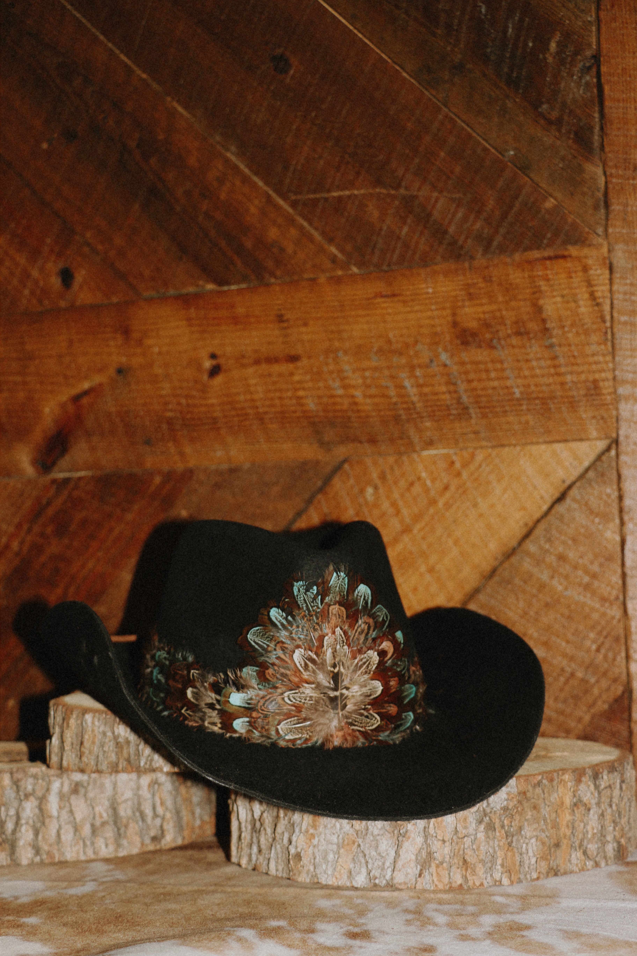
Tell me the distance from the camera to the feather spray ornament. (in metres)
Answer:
0.890 m.
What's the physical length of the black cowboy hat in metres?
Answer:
0.339 m.
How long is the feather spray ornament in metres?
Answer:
0.186 m.
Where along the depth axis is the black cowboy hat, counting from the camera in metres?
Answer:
0.892 m.
